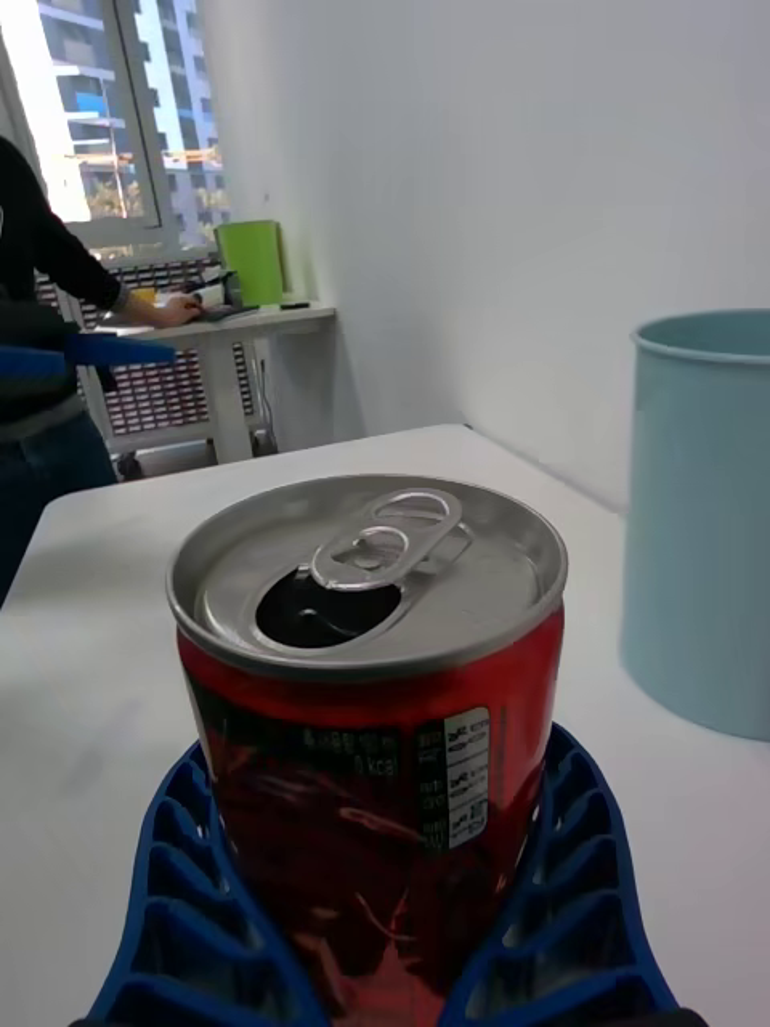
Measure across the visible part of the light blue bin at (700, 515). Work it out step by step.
Physical size ≈ 25.7 cm
Edges: (695, 315), (695, 722)
Apparent size = 722 − 315 = 407 px
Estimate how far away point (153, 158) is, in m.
3.114
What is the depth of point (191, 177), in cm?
319.6
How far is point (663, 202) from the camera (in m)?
0.510
